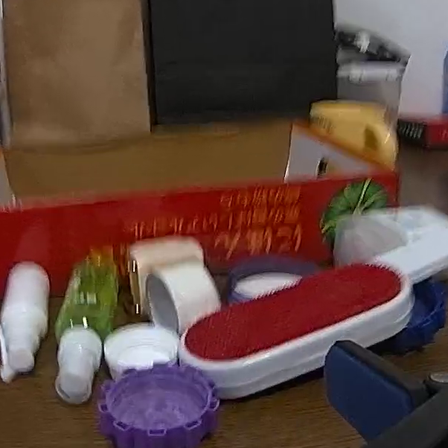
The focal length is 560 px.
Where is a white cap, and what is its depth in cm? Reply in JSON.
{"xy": [80, 349], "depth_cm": 27.1}
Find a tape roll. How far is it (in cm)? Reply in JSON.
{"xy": [180, 292], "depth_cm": 29.4}
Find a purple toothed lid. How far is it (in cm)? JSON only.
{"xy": [155, 413], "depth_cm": 22.4}
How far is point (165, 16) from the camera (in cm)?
69.1
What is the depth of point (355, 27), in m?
0.799
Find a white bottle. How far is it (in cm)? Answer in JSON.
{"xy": [23, 322], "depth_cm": 30.0}
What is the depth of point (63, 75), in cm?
74.9
